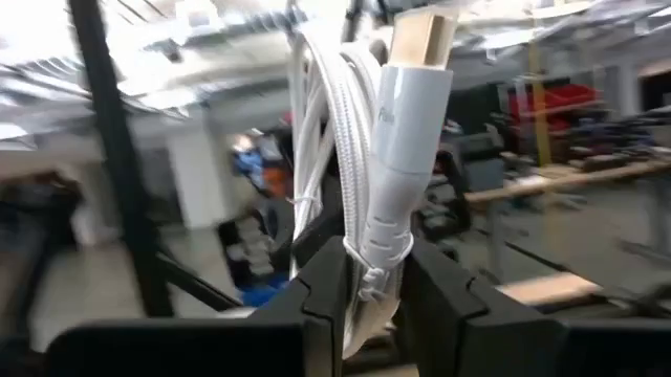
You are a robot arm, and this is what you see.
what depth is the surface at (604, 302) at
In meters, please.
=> Around 0.556 m.
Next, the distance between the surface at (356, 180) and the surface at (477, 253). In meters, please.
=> About 3.290 m, straight-line.
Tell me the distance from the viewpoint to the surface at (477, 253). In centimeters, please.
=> I'd say 307.2 cm.
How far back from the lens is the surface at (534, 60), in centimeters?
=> Roughly 414.5 cm from the viewpoint.
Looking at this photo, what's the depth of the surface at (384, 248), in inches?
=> Roughly 3.4 in from the viewpoint.
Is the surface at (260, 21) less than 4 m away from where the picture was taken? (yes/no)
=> yes
